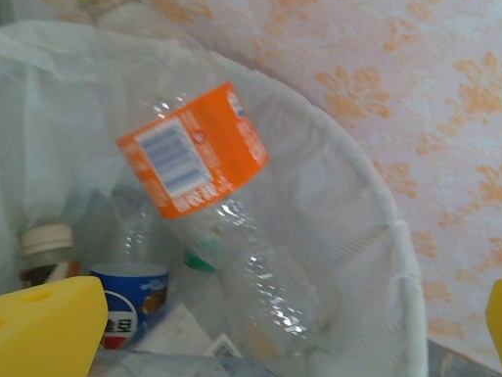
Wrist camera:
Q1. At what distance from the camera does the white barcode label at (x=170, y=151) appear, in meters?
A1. 0.185

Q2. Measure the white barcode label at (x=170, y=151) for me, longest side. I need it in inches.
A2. 1.4

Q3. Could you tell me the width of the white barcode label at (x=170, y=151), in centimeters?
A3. 2.3

